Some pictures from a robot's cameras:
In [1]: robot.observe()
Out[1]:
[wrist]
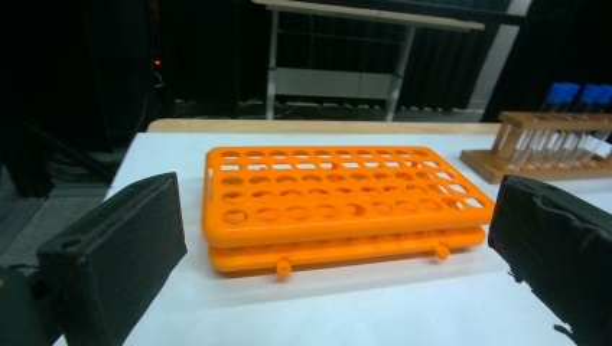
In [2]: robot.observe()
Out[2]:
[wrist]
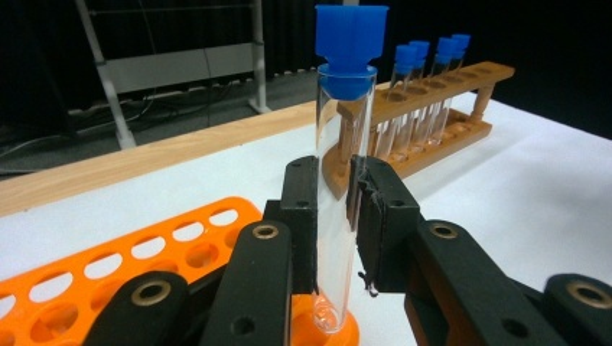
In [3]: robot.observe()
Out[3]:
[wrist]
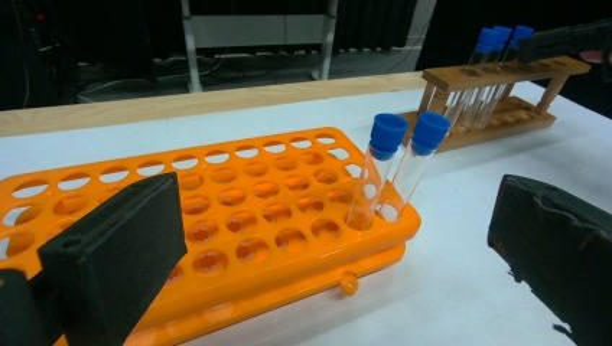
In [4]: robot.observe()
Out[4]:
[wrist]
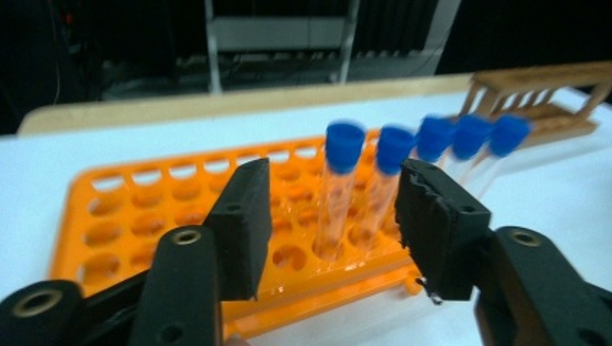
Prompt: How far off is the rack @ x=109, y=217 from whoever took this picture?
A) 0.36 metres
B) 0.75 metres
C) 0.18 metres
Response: C

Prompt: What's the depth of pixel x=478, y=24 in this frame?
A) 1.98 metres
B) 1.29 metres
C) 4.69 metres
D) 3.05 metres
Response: B

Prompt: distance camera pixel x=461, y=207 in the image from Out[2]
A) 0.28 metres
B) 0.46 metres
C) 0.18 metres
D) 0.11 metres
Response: A

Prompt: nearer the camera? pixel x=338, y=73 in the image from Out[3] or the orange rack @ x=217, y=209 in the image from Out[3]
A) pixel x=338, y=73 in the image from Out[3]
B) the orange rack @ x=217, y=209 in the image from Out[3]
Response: B

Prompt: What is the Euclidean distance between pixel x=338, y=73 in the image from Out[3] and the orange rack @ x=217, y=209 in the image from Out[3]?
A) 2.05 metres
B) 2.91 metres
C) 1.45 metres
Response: A

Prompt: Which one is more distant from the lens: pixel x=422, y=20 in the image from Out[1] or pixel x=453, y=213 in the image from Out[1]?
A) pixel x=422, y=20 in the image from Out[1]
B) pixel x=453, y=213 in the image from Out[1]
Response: A

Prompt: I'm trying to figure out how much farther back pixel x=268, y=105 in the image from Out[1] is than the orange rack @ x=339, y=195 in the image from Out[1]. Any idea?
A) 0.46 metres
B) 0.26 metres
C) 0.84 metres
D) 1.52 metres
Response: D

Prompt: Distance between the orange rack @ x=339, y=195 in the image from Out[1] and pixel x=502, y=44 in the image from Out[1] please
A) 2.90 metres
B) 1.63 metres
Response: A

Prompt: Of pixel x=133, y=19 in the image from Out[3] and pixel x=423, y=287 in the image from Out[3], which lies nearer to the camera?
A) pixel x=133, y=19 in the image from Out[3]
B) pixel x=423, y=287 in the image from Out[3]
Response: B

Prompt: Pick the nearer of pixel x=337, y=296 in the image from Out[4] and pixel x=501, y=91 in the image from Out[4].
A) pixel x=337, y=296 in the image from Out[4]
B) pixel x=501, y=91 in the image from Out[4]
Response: A

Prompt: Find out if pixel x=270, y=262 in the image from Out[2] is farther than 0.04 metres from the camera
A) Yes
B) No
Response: A

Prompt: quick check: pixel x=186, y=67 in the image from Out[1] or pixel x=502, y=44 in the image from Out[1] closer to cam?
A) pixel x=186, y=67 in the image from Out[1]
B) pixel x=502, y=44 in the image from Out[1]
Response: A

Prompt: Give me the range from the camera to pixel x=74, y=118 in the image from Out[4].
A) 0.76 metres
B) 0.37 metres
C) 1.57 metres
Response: B

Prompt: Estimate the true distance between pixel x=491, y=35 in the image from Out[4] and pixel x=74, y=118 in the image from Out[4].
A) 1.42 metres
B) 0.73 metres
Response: A

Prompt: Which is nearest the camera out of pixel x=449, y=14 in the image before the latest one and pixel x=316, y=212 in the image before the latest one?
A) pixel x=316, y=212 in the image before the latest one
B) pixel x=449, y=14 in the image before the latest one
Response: A

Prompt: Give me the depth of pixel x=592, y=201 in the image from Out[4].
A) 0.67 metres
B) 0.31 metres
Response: B

